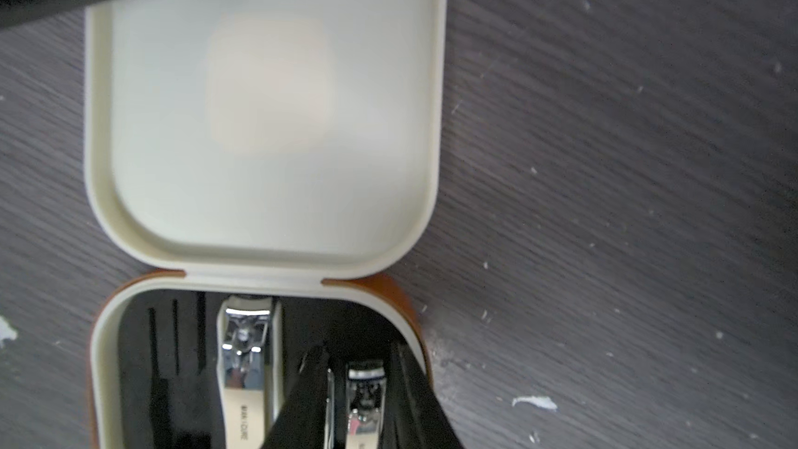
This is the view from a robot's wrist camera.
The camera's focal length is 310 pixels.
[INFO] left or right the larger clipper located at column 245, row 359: Left.
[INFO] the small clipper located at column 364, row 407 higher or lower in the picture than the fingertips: Lower.
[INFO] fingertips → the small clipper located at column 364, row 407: 0.027 metres.
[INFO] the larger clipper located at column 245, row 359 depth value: 0.096 metres.
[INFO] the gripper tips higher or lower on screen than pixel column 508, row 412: Higher.
